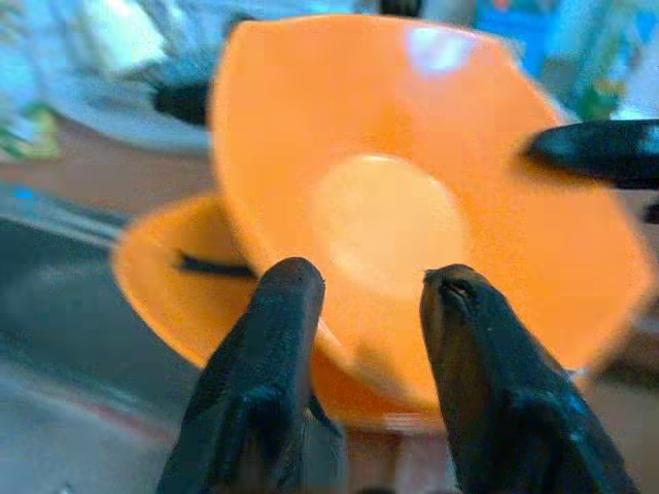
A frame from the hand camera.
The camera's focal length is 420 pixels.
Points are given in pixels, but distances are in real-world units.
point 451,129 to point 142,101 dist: 304 mm
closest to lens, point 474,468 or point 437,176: Point 474,468
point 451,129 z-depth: 229 mm
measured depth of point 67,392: 323 mm
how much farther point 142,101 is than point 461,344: 317 mm
